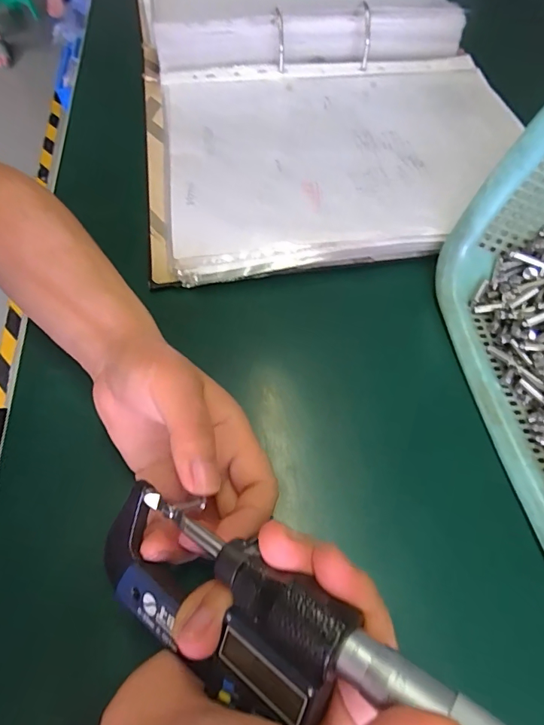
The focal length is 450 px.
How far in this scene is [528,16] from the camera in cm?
79.0

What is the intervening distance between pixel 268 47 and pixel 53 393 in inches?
14.14

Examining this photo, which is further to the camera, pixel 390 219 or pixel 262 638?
pixel 390 219

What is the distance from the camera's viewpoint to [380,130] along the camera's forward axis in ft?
1.265

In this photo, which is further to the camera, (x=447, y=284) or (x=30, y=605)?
(x=447, y=284)

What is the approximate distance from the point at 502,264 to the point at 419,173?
113mm

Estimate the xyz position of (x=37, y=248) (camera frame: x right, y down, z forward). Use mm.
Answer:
(-141, -68, 271)

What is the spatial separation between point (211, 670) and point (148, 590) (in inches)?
1.53

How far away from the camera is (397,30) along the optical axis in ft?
1.415

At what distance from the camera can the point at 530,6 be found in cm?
77.5

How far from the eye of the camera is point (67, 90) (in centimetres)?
128.5

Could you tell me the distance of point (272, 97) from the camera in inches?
15.89

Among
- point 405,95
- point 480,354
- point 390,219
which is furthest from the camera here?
point 405,95

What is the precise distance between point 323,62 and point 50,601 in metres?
0.476

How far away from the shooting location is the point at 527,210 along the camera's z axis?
28.3 cm

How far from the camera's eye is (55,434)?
0.907ft

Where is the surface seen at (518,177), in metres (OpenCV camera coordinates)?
(0.147, -0.110, 0.267)

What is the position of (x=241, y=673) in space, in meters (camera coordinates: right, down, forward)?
(-0.010, 0.104, 0.148)

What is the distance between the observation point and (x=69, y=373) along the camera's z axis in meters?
0.289

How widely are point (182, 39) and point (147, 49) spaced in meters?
0.077

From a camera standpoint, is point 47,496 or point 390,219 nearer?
point 47,496

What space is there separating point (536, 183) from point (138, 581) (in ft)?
0.999

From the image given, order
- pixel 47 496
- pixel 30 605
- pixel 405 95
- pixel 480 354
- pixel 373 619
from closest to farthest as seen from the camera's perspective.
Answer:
pixel 373 619 → pixel 30 605 → pixel 47 496 → pixel 480 354 → pixel 405 95
